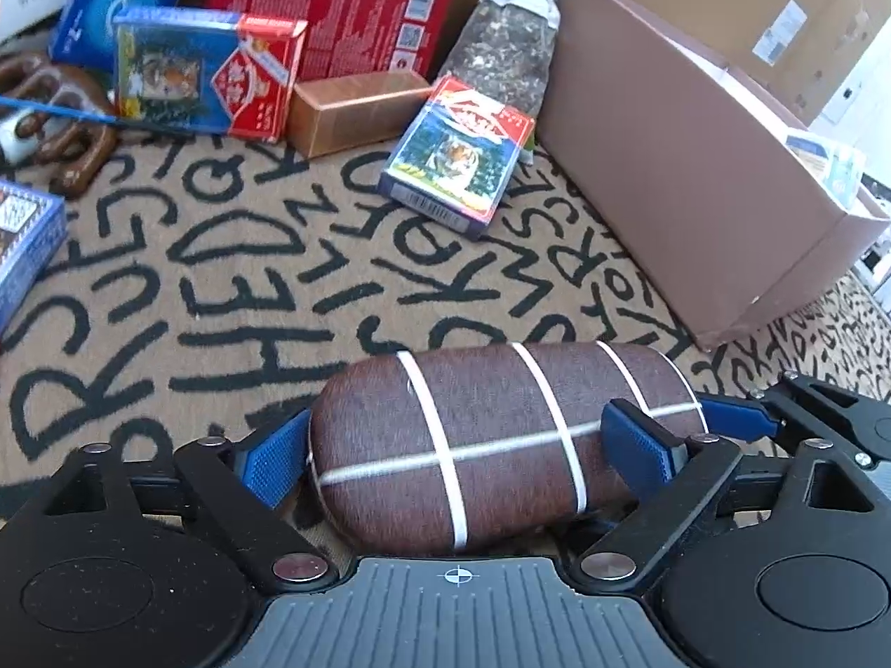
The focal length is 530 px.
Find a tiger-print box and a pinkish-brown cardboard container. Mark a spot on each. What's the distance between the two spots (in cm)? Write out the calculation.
Tiger-print box: pixel (454, 157), depth ~ 26.4 cm
Pinkish-brown cardboard container: pixel (700, 164), depth ~ 26.5 cm
Offset across the image ~ 13.8 cm
Depth offset = 26.5 - 26.4 = 0.1 cm
Straight-line distance = sqrt(offset across the image**2 + depth offset**2) = sqrt(13.8**2 + 0.1**2) = 13.8 cm
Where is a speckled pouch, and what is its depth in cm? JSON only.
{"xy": [511, 38], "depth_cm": 29.8}
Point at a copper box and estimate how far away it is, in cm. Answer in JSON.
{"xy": [363, 108], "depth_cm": 24.7}
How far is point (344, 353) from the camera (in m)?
0.18
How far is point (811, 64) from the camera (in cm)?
58.9
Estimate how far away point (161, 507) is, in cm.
7.9
